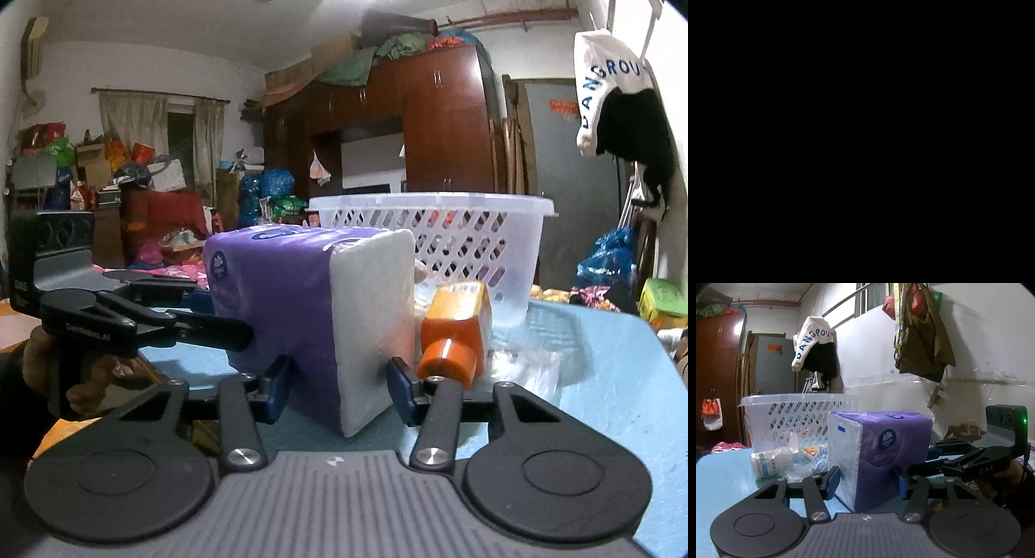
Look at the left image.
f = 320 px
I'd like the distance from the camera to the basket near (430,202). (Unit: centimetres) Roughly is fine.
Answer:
Somewhere near 29cm.
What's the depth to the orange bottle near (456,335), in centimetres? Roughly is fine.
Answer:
Somewhere near 18cm.
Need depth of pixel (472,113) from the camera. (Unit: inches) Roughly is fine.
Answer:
About 84in.
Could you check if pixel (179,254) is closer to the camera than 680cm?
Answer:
yes
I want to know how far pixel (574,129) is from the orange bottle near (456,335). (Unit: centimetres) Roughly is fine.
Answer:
Around 285cm, point to point.
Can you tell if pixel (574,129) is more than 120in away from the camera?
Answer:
no
